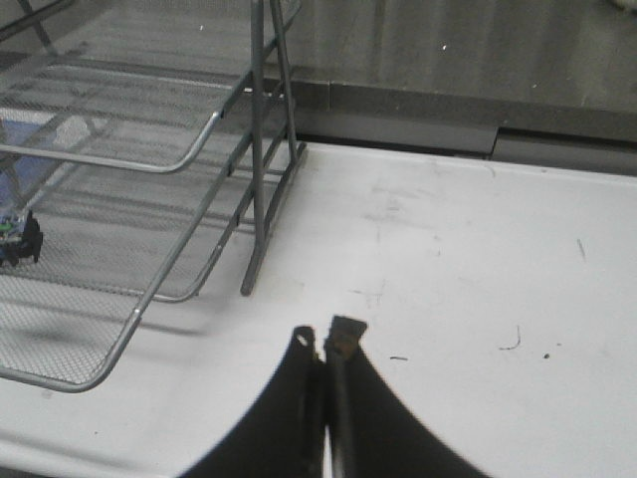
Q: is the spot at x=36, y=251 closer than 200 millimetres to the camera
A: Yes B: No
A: B: No
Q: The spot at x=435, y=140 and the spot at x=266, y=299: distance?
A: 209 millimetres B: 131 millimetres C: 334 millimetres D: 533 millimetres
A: C: 334 millimetres
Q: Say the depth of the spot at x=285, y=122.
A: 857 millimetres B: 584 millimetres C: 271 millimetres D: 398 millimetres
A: B: 584 millimetres
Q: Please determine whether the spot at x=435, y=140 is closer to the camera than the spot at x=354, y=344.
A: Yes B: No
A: B: No
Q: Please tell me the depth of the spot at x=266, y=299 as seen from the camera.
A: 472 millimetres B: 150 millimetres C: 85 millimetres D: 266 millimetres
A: A: 472 millimetres
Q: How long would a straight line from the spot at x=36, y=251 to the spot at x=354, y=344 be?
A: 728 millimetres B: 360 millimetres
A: B: 360 millimetres
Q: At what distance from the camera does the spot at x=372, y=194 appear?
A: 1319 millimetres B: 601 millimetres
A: B: 601 millimetres
